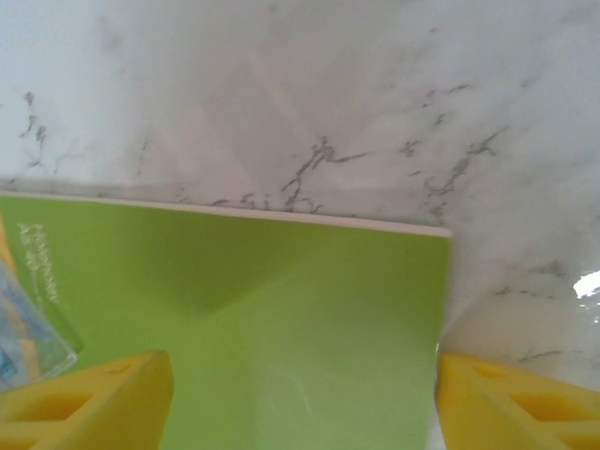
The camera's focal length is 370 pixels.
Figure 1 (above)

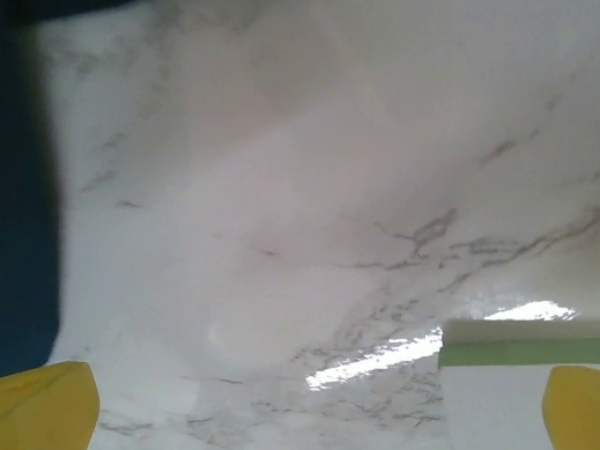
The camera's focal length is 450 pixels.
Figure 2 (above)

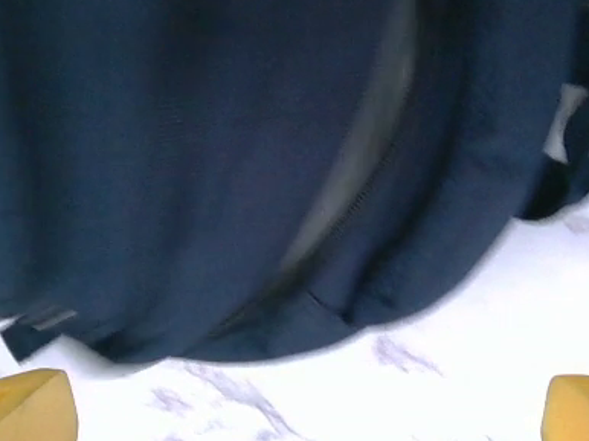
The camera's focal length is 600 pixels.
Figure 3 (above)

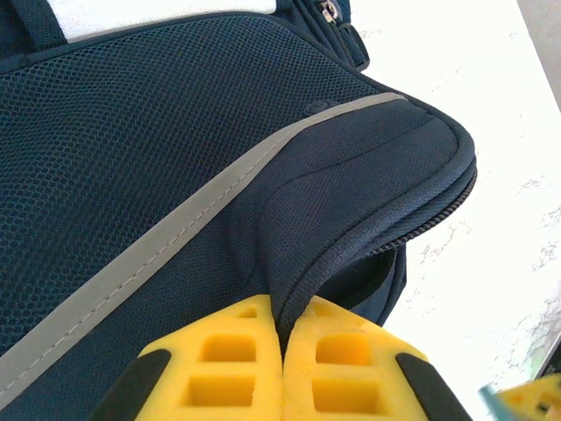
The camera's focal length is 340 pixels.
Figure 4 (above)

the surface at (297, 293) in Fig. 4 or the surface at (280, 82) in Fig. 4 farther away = surface at (280, 82) in Fig. 4
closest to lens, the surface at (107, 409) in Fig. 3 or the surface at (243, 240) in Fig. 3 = surface at (243, 240) in Fig. 3
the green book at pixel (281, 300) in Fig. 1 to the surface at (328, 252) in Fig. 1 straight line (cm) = 2.0
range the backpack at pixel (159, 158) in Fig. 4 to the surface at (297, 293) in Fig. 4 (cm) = 7.9
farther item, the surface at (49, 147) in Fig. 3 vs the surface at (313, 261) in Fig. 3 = surface at (313, 261) in Fig. 3
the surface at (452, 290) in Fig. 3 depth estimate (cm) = 17.9
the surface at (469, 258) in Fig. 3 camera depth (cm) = 17.1
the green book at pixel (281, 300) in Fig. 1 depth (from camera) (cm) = 9.9
